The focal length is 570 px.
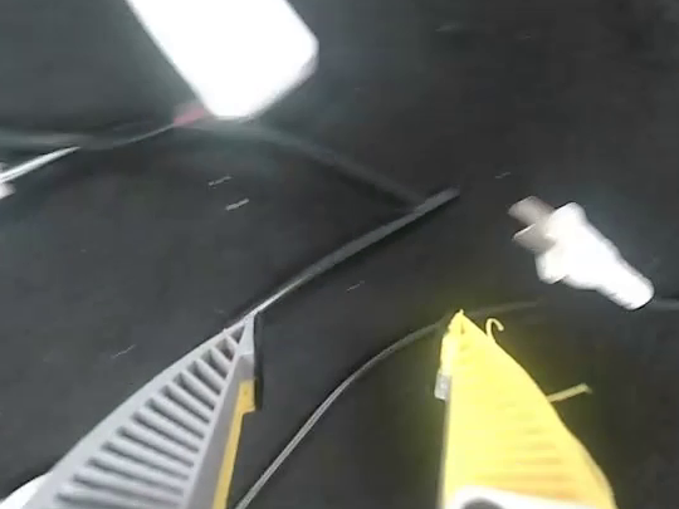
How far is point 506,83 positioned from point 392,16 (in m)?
0.04

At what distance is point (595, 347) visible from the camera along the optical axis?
7.63 inches

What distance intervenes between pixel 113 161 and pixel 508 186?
0.409 ft

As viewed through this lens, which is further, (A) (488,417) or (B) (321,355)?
(B) (321,355)

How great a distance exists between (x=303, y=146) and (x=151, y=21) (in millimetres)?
55

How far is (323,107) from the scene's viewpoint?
0.589 feet

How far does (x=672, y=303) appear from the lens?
196 millimetres

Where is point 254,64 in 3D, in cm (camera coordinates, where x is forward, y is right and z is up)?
(15.6, -2.3, 5.2)

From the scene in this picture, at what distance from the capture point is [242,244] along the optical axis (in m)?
0.18

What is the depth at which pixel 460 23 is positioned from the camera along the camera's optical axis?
184mm

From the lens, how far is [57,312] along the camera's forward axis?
0.17 m

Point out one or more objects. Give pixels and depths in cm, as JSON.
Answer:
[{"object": "white outlet socket", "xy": [215, 32], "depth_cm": 15.4}]

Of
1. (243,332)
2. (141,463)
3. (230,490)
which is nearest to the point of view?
(141,463)

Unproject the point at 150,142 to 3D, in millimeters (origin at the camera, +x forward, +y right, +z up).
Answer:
(173, -58, 34)

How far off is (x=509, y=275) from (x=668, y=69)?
8.6 centimetres

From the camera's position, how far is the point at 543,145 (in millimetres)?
189

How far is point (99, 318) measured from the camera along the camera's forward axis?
0.17 meters

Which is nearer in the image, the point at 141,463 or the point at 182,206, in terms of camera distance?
the point at 141,463
